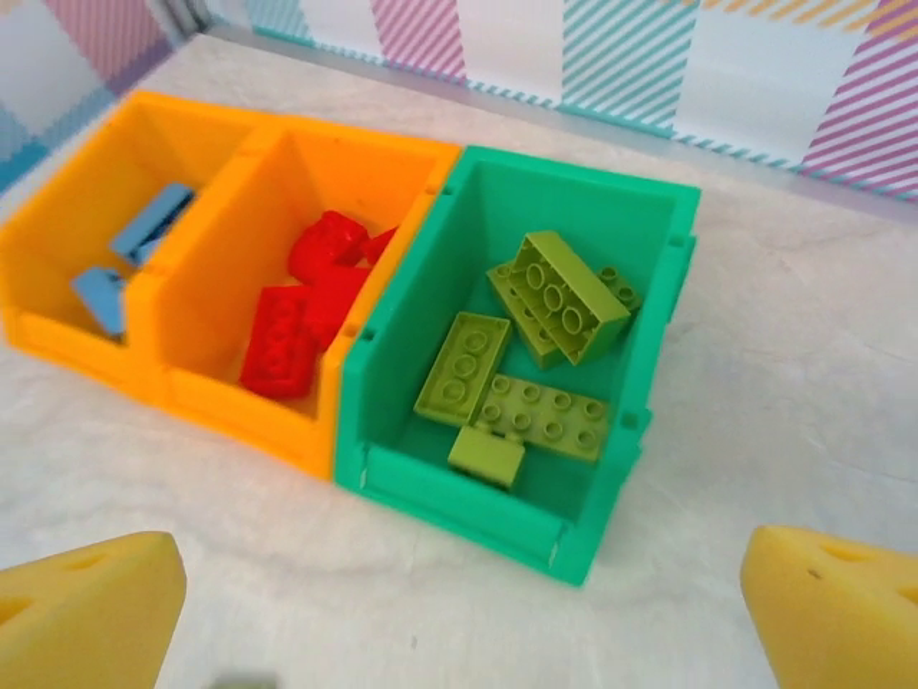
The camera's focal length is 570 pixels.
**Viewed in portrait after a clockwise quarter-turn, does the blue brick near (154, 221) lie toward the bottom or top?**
top

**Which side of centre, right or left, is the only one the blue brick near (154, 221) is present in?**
left

